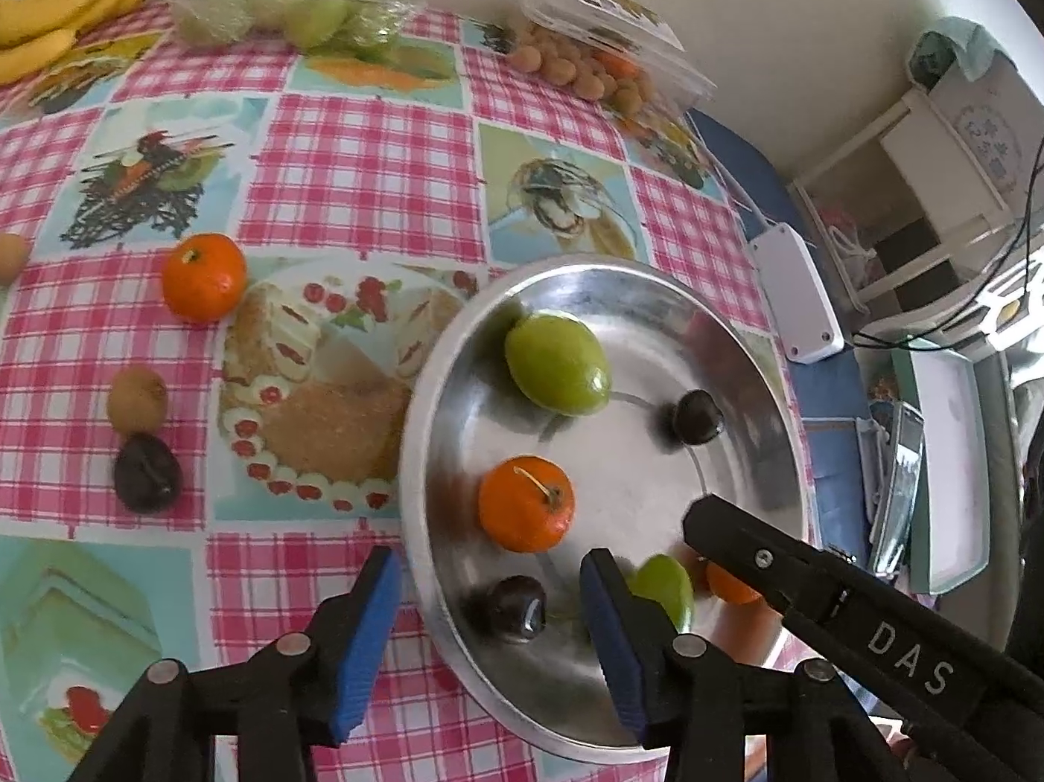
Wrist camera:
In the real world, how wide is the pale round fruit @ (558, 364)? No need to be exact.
Approximately 4cm.
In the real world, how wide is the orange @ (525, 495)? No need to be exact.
Approximately 4cm.
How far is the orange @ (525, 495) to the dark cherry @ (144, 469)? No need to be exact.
That's roughly 14cm.
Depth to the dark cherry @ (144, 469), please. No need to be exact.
It's roughly 12cm from the lens.
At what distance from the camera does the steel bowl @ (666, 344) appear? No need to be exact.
It's about 25cm away.
